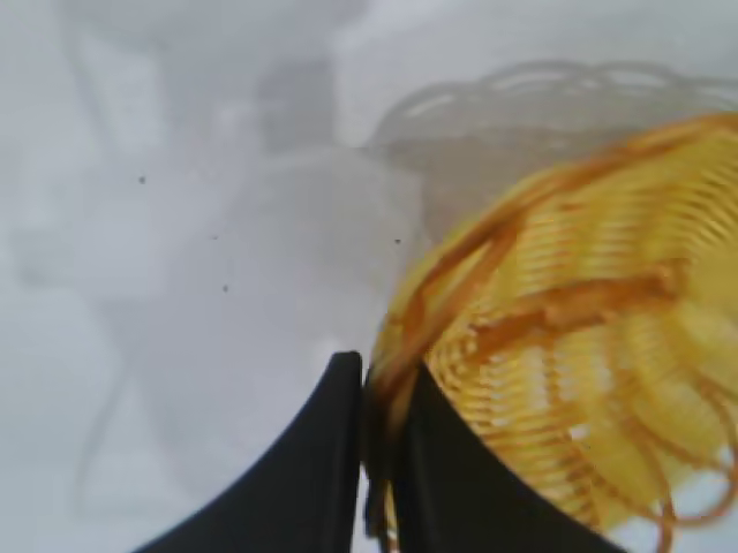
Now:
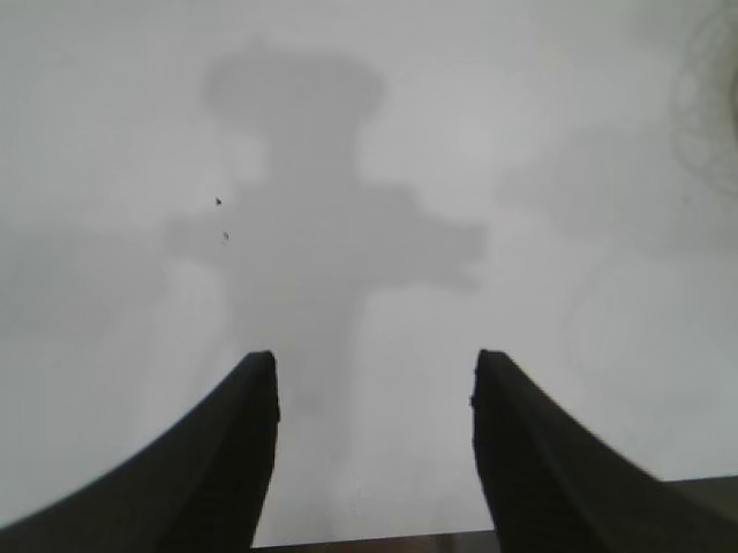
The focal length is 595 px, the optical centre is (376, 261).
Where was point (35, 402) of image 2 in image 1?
out of view
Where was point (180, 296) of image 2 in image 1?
out of view
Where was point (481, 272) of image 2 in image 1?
out of view
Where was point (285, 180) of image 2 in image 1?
out of view
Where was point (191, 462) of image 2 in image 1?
on the gripper
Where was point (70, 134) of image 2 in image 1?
out of view
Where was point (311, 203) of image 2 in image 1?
out of view
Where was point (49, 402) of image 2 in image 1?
out of view
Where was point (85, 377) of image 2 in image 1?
out of view
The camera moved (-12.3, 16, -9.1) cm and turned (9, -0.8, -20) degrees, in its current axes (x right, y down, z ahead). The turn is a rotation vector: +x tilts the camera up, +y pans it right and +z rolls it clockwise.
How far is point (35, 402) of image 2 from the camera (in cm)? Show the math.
Same point in image 1: out of view, so can't triangulate
Depth by eye ≈ 36.8 cm
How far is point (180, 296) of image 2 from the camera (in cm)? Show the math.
Same point in image 1: out of view, so can't triangulate
Depth by eye ≈ 34.7 cm
